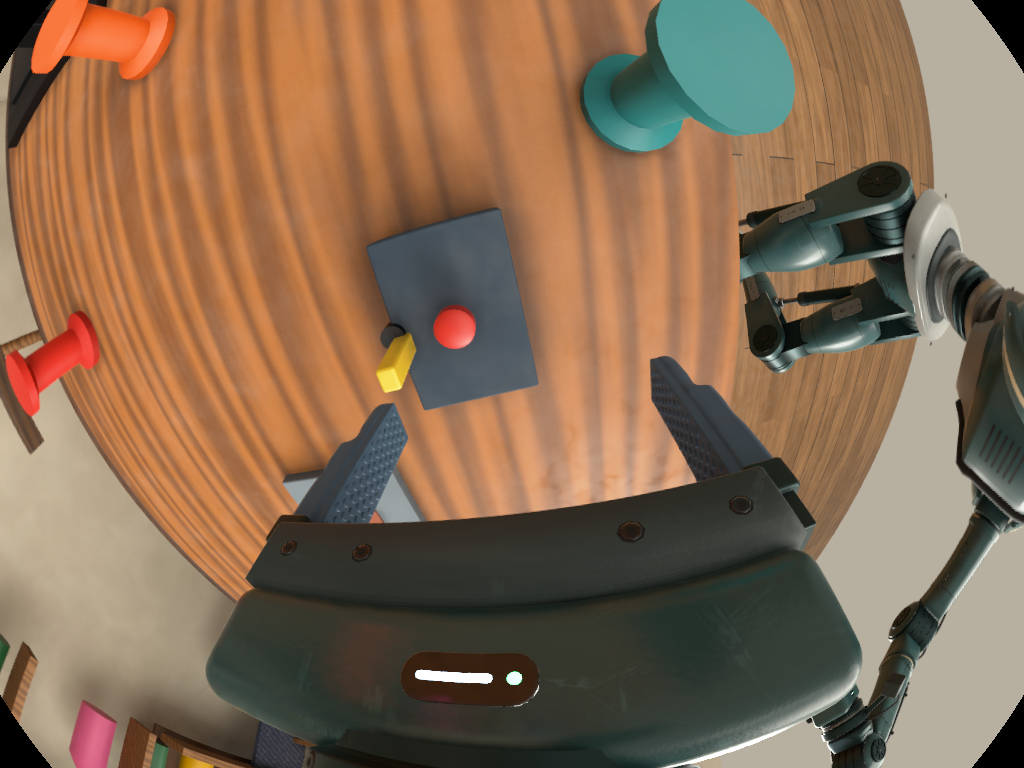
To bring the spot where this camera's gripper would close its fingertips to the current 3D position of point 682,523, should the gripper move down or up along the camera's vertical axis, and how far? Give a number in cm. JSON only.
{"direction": "down", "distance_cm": 1.6}

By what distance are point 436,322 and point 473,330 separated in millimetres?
23

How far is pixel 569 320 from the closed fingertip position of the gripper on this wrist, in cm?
15.2

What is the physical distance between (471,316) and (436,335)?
25 millimetres

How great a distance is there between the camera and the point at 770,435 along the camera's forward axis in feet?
4.961

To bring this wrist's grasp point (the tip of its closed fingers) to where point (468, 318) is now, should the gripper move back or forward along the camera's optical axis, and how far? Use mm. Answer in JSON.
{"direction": "forward", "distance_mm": 64}

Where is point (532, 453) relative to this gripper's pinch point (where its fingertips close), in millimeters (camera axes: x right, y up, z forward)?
(16, -61, 198)

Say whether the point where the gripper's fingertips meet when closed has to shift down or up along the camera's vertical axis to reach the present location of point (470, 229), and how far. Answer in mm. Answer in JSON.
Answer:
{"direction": "up", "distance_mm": 103}

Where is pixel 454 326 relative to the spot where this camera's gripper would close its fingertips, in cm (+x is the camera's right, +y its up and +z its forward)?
(-3.9, 4.2, 6.3)

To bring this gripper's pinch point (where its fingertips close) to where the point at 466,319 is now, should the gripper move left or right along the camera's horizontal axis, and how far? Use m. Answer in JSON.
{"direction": "left", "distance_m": 0.032}

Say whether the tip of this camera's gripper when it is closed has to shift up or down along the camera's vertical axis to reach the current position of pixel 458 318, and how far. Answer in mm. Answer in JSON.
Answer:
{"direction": "up", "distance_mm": 47}

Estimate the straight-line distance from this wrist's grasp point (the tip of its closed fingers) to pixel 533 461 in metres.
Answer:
0.216

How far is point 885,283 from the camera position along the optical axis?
1.187 feet

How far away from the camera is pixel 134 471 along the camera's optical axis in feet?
1.106

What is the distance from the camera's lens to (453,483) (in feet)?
1.191

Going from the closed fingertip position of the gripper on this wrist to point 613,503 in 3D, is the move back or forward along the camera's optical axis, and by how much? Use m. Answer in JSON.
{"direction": "back", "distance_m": 0.091}

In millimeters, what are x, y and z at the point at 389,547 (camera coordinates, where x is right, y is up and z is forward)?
(-24, -31, 62)

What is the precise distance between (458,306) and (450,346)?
0.026 meters

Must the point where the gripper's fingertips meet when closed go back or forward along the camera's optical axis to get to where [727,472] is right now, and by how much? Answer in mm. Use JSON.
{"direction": "back", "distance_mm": 76}

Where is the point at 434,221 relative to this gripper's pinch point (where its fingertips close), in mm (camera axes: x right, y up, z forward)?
(-60, 125, 88)
